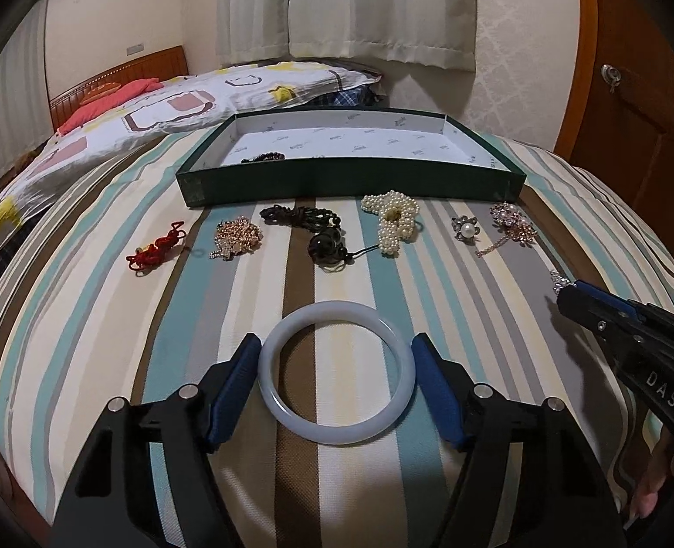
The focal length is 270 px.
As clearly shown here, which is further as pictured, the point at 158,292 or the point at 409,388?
the point at 158,292

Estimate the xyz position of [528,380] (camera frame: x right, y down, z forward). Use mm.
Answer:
(101, 57, 107)

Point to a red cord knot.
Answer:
(156, 249)

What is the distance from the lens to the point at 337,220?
177 millimetres

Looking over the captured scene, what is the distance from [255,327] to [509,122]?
0.972 metres

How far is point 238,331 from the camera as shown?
12.9cm

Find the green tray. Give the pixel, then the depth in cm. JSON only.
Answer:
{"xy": [337, 181], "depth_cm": 20.5}

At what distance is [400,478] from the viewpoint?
0.082 m

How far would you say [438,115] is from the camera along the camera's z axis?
0.343 meters

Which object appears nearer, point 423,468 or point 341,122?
point 423,468

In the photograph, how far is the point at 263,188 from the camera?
0.668 ft

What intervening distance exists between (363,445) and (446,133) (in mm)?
419

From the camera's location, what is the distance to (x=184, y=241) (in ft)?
0.580

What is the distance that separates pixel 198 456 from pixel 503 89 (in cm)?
102.8

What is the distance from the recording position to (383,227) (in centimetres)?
17.3

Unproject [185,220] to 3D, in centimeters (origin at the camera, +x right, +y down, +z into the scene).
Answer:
(-12.6, -4.4, 19.5)

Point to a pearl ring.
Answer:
(466, 229)

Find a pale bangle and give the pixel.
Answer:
(336, 379)

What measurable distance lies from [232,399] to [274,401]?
0.077 feet

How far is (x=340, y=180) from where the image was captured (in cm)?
20.5

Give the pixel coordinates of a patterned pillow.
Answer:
(99, 93)
